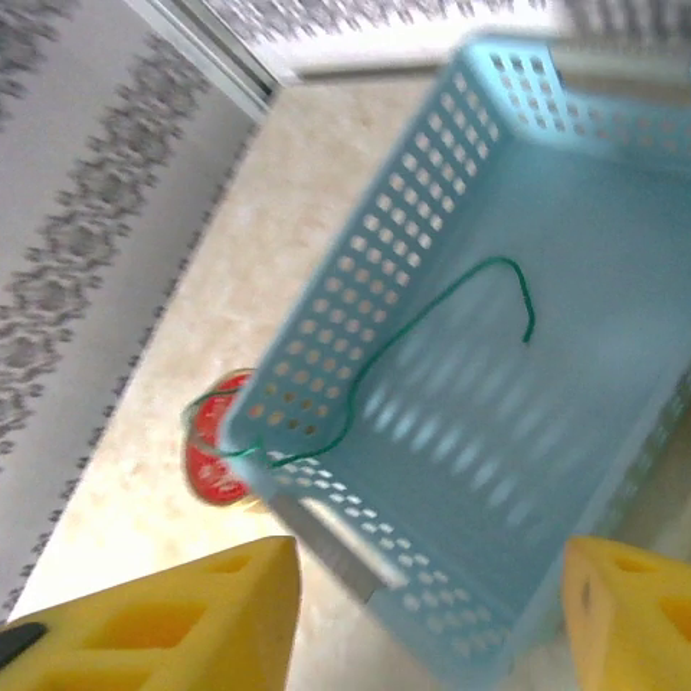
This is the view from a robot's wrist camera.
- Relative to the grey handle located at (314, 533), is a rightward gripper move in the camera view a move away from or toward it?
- Away from
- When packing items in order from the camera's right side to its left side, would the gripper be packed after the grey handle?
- No
